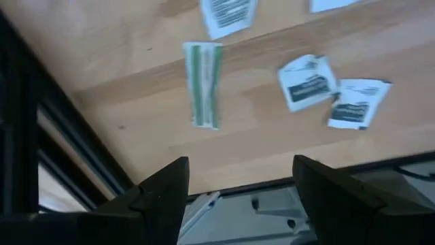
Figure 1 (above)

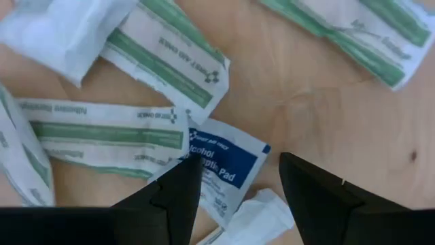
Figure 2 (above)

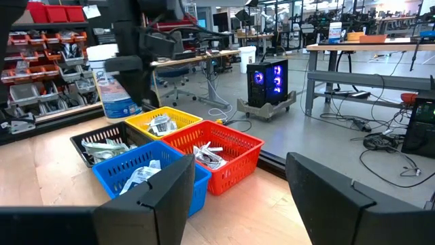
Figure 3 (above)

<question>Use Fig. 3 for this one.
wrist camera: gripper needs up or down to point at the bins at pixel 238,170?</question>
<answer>down</answer>
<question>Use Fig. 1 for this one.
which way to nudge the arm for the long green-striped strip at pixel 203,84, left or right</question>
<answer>left</answer>
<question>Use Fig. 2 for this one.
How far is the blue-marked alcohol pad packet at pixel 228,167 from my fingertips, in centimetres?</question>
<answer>roughly 0.8cm</answer>
